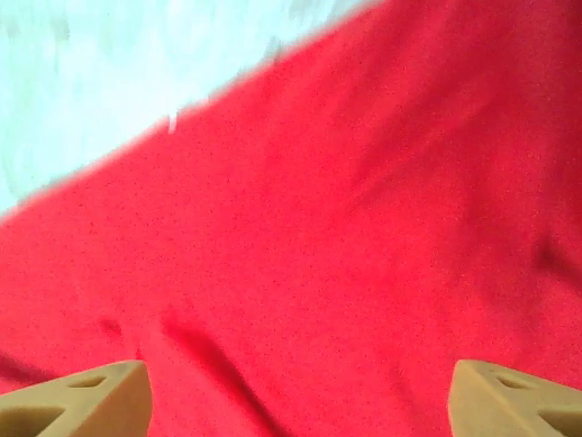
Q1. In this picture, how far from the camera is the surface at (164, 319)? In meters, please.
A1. 0.243 meters.

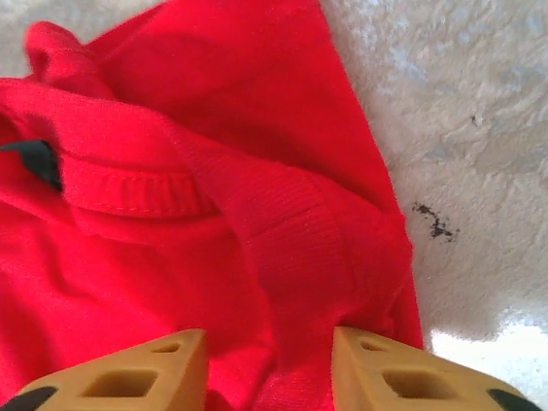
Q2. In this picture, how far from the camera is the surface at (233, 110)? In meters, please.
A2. 0.092 meters.

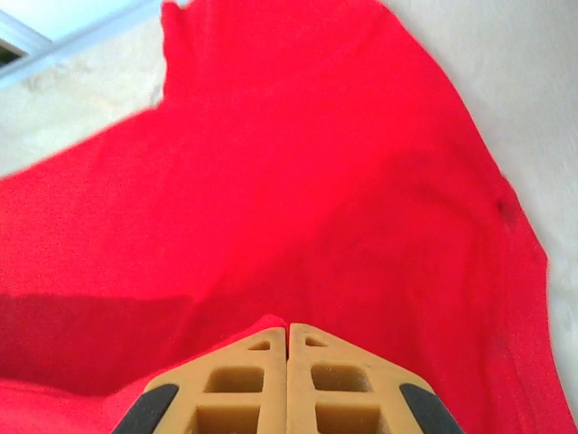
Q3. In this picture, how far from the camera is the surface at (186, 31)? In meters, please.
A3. 0.343 meters.

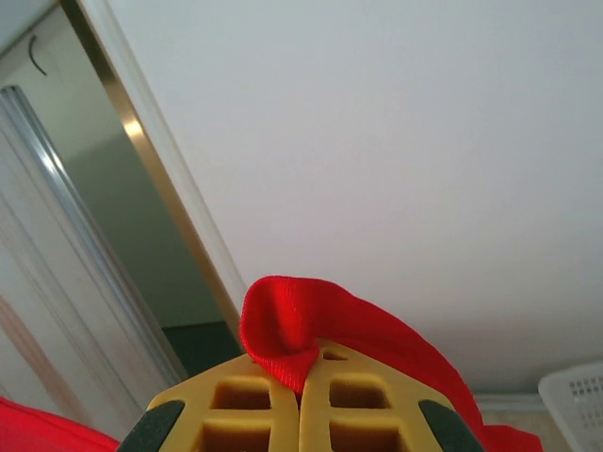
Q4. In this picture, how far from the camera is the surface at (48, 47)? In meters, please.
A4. 2.483 meters.

